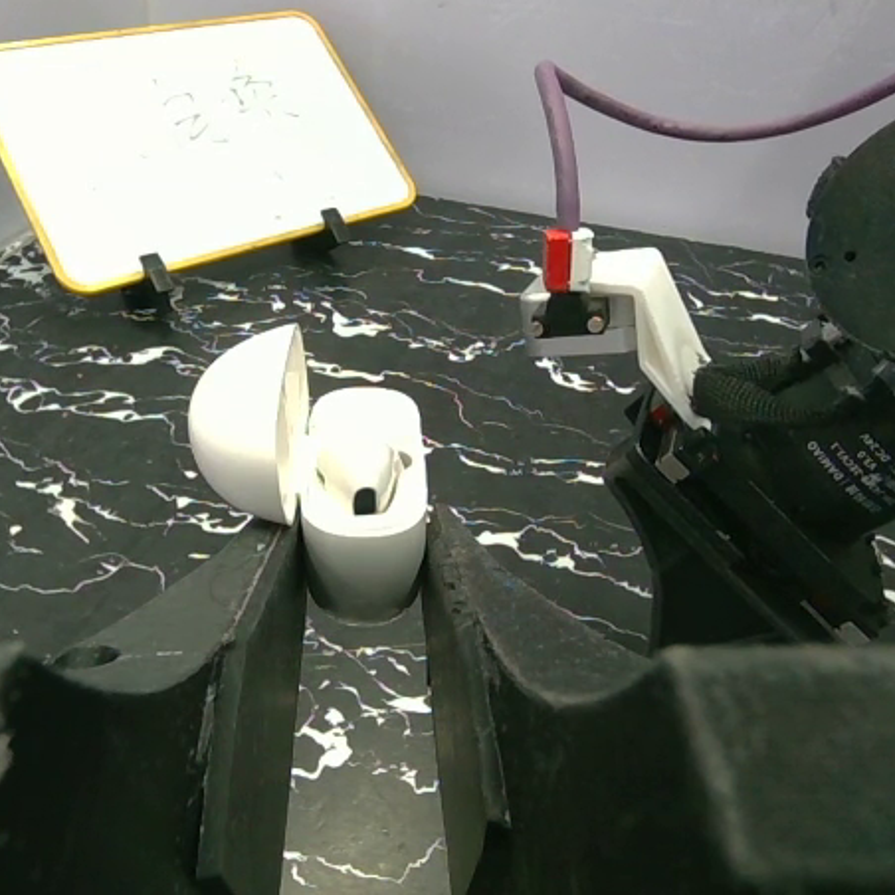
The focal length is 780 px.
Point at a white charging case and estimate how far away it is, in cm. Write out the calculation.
Pixel: (258, 434)
Opposite edges: (226, 350), (421, 561)
Size in the image = sqrt((421 - 226)^2 + (561 - 350)^2) = 287 px
Physical size ≈ 4.7 cm
Distance from the camera = focal length * physical size / size in the image = 780 * 4.7 / 287 = 12.8 cm
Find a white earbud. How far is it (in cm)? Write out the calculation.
Pixel: (359, 468)
Opposite edges: (317, 458), (395, 487)
Size in the image = sqrt((395 - 317)^2 + (487 - 458)^2) = 83 px
Physical size ≈ 1.4 cm
Distance from the camera = focal length * physical size / size in the image = 780 * 1.4 / 83 = 13.2 cm
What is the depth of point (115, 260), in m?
0.528
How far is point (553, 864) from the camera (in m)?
0.053
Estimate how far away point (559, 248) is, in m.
0.240
